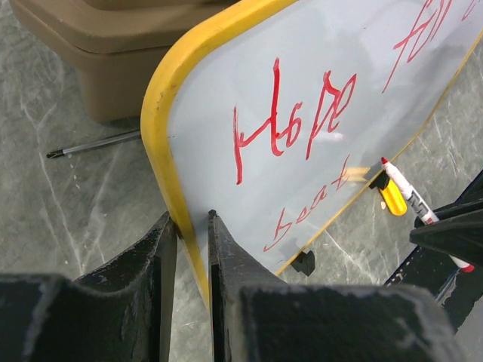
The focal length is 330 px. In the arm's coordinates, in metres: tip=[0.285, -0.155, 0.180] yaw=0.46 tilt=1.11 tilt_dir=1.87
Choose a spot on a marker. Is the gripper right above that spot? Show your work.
Marker: pixel (418, 204)
Spot straight below the gripper: (193, 221)
Error right in the picture ≈ 0.200 m
Error up in the picture ≈ 0.025 m
Picture right, in the arm's axes = (cos(yaw), sin(yaw)) = (cos(0.46), sin(0.46)) = (0.896, 0.444)
Picture up, in the arm's axes = (-sin(yaw), cos(yaw)) = (-0.444, 0.896)
Move = error right · picture right + error up · picture up = 0.200 · (0.896, 0.444) + 0.025 · (-0.444, 0.896) = (0.168, 0.111) m
Target = tip + move = (0.285, -0.155) + (0.168, 0.111) = (0.453, -0.044) m
Distance to move = √(0.168² + 0.111²) = 0.201 m
Lined up (within 0.02 m)? 0.201 ≥ 0.02, so no
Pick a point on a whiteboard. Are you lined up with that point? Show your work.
Whiteboard: pixel (309, 98)
Spot straight below the gripper: (193, 221)
Error right in the picture ≈ 0.039 m
Error up in the picture ≈ 0.051 m
Picture right, in the arm's axes = (cos(yaw), sin(yaw)) = (cos(0.46), sin(0.46)) = (0.896, 0.444)
Picture up, in the arm's axes = (-sin(yaw), cos(yaw)) = (-0.444, 0.896)
Move = error right · picture right + error up · picture up = 0.039 · (0.896, 0.444) + 0.051 · (-0.444, 0.896) = (0.012, 0.063) m
Target = tip + move = (0.285, -0.155) + (0.012, 0.063) = (0.297, -0.092) m
Distance to move = √(0.012² + 0.063²) = 0.064 m
Lined up (within 0.02 m)? 0.064 ≥ 0.02, so no
